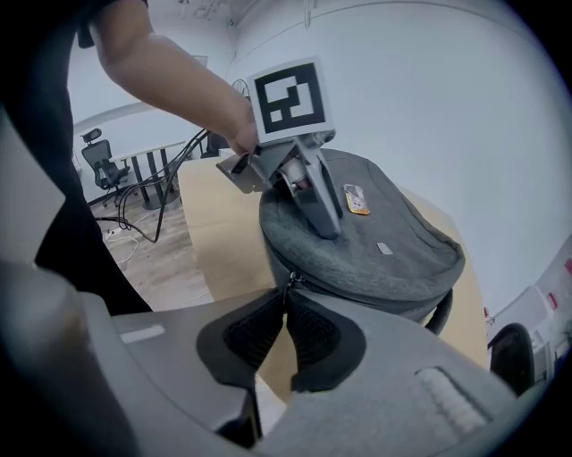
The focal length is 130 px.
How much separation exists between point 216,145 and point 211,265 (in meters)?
2.213

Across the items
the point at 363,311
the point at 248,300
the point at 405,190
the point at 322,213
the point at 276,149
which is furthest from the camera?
the point at 405,190

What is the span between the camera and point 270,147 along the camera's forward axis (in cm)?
11.3

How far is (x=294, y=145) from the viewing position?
106mm

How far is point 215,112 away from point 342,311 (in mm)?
202

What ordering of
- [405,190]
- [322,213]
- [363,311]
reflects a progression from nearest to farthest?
[363,311], [322,213], [405,190]

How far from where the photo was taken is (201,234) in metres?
0.184

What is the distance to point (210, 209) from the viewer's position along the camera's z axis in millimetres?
234

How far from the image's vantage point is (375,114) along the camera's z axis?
1.900ft

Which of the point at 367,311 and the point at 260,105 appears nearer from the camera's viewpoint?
the point at 367,311

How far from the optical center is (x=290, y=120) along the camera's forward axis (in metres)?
0.093

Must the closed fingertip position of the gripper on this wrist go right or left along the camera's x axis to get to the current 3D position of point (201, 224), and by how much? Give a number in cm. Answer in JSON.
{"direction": "left", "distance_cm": 13.1}

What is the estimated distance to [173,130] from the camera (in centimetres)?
153.9

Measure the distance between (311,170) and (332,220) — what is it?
0.203 feet

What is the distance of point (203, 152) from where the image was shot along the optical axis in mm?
1869

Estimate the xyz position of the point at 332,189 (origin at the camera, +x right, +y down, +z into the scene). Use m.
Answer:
(0.071, -0.056, 0.199)

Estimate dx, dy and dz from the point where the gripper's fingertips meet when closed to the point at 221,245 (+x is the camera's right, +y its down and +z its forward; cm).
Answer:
(-8.4, -2.5, 7.0)

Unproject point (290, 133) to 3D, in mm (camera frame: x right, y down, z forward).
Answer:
(4, -76, 99)

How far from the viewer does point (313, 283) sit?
127 millimetres

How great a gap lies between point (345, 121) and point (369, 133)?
0.194 m

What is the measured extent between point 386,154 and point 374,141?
11.0 cm

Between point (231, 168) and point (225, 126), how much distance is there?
2.03 inches

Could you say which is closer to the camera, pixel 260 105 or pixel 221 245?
pixel 260 105

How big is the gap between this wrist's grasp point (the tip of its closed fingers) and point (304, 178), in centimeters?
10.5

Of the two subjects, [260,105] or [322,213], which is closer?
[260,105]

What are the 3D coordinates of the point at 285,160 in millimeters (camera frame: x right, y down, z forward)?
(0, -61, 118)

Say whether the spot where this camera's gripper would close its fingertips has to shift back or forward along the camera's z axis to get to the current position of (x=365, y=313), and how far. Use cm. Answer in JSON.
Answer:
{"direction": "back", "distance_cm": 4.8}
